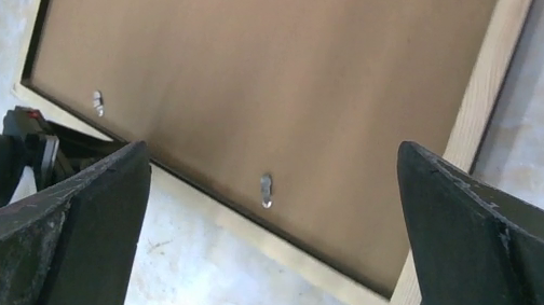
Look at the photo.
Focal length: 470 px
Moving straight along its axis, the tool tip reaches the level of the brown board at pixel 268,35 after 6.6 inches.
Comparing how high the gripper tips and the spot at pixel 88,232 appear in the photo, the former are higher.
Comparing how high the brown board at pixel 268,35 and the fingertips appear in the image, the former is higher.
